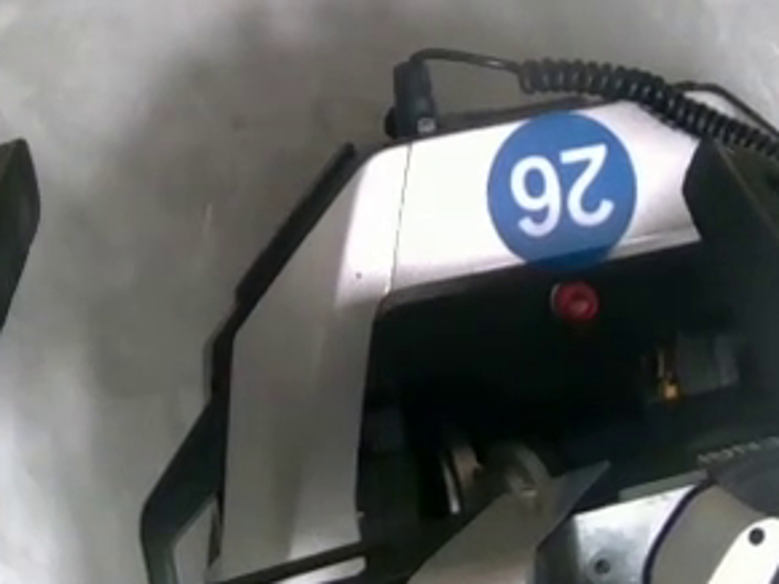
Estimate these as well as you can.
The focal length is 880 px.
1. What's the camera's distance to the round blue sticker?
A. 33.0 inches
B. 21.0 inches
B
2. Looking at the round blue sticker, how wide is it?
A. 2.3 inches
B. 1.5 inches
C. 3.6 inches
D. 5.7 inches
C
